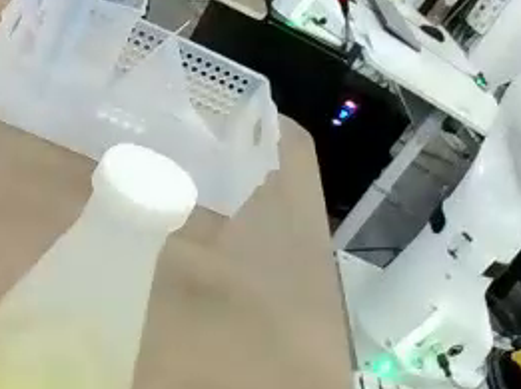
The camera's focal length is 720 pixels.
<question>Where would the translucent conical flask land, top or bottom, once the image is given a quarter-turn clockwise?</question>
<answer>top</answer>
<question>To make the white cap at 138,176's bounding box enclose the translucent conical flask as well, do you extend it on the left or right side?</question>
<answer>left</answer>
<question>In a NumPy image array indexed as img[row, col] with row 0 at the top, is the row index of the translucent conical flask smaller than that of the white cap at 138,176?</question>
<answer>no</answer>
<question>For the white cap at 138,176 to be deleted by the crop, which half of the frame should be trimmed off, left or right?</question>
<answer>left</answer>
